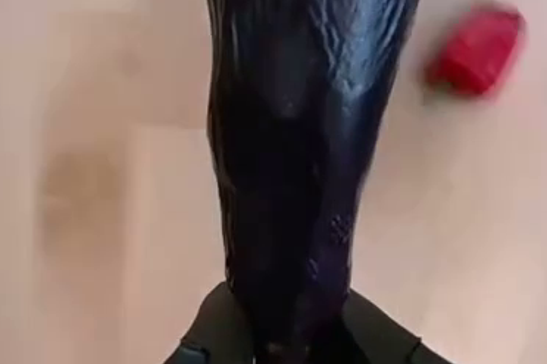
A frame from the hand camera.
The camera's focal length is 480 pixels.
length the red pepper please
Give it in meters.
Estimated 0.036 m.
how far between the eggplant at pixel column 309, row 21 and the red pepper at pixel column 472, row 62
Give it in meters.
Approximately 0.134 m.
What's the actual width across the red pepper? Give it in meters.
Close to 0.023 m.
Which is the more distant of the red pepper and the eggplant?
The red pepper is the more distant one.
